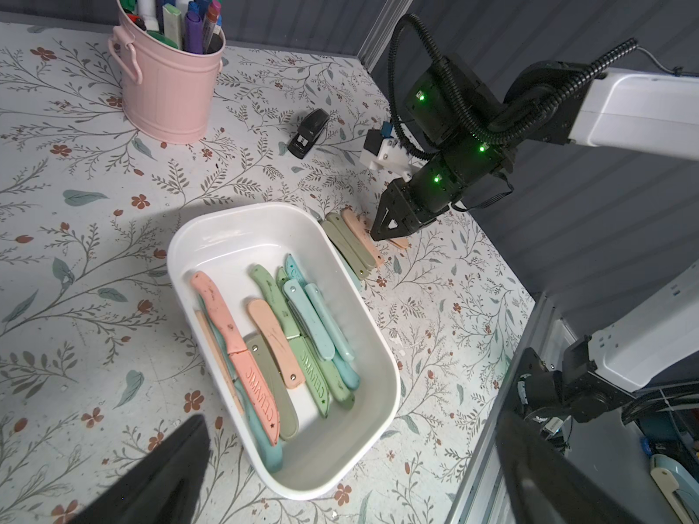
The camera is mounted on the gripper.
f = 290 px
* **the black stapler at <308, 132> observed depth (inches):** 17.9
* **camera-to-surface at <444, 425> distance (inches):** 15.5
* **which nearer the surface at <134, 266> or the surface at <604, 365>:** surface at <134, 266>
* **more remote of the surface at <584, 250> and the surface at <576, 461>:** surface at <584, 250>
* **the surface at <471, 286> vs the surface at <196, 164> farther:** surface at <471, 286>
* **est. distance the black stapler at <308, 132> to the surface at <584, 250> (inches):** 24.5
